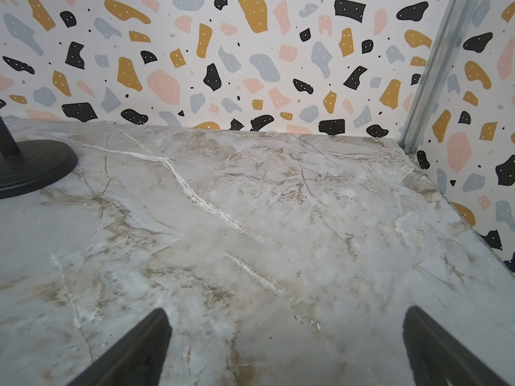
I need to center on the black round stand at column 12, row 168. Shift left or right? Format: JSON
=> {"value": "left"}
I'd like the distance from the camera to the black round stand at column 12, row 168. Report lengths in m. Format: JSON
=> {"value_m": 0.291}
